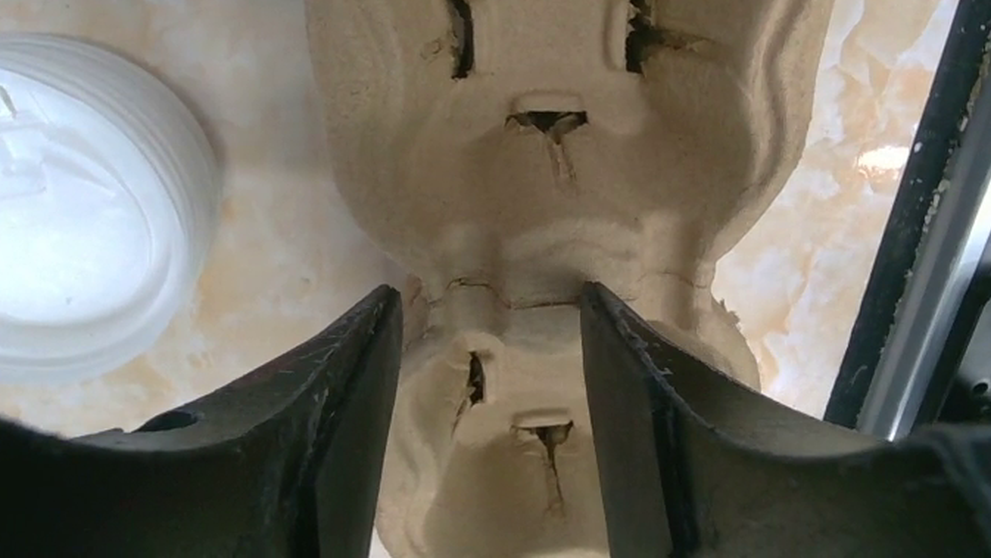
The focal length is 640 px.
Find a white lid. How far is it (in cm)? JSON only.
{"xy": [50, 171], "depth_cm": 16.6}
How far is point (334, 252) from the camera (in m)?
0.23
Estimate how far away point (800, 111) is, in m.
0.14
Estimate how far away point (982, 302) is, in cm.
25.8
